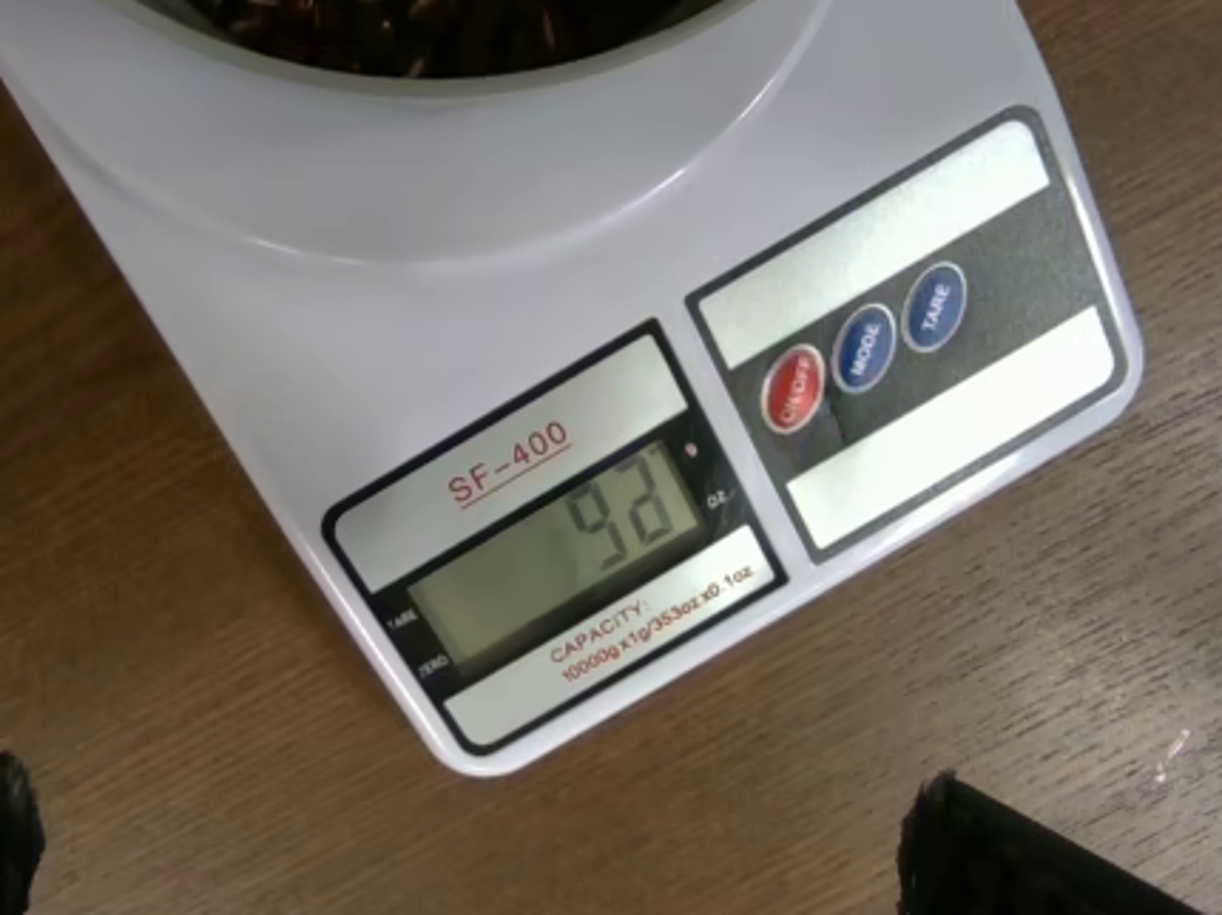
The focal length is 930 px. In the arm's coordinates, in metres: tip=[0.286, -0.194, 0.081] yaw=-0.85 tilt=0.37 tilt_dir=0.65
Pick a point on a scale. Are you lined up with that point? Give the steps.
Scale: at (555, 538)
Where the gripper would land: (470, 647)
Offset right in the picture ≈ 0.015 m
Offset up in the picture ≈ 0.020 m
Picture right, in the arm's axes = (cos(yaw), sin(yaw)) = (cos(-0.85), sin(-0.85)) = (0.660, -0.751)
Picture up, in the arm's axes = (-sin(yaw), cos(yaw)) = (0.751, 0.660)
Move = offset right * picture right + offset up * picture up = 0.015 * (0.660, -0.751) + 0.020 * (0.751, 0.660) = (0.025, 0.002) m
Goal = tip + move = (0.286, -0.194) + (0.025, 0.002) = (0.311, -0.192) m
Distance to move = sqrt(0.025^2 + 0.002^2) = 0.025 m
Lined up (within 0.02 m)? 0.025 >= 0.02, so no
